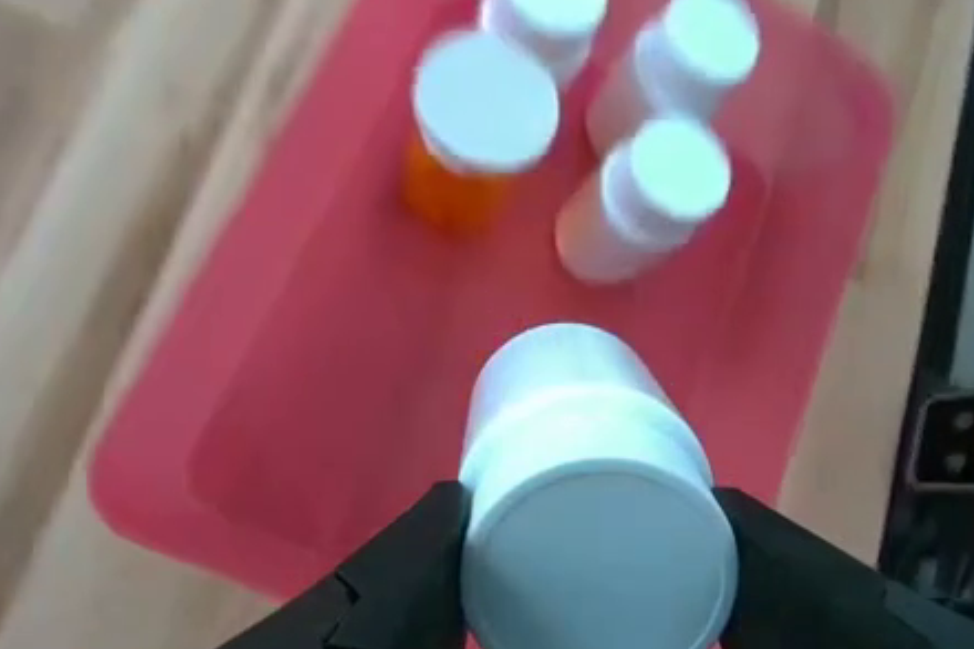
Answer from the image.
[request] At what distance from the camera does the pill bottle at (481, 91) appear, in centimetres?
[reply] 22.7 centimetres.
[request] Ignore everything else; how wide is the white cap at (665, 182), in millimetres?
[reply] 43 millimetres.
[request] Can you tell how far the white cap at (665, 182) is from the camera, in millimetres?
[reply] 235 millimetres.
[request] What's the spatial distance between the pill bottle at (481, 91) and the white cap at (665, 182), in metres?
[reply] 0.066 metres.
